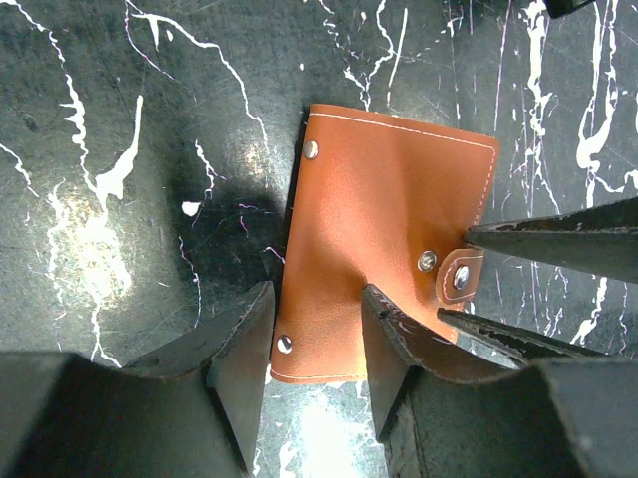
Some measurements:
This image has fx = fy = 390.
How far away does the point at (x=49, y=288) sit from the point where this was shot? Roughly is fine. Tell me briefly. Along the camera's viewing axis, the point at (x=49, y=288) is 0.13 metres out.
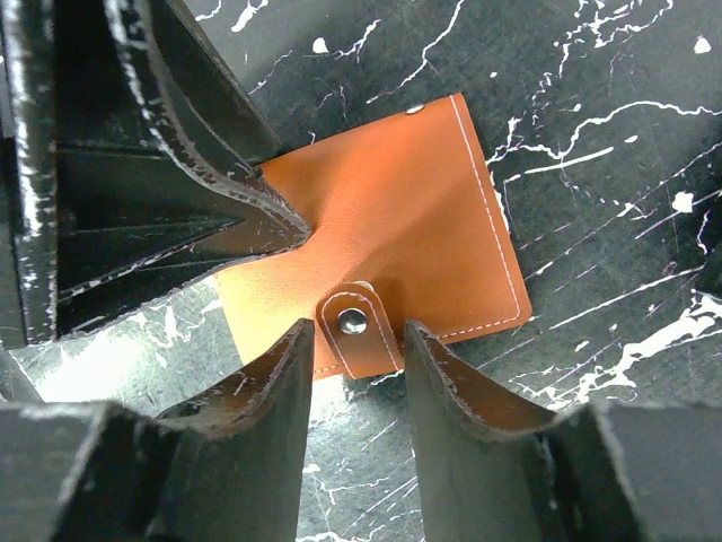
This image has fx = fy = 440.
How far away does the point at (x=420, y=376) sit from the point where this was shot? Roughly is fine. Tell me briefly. Along the camera's viewing axis, the point at (x=420, y=376) is 0.11 metres out.
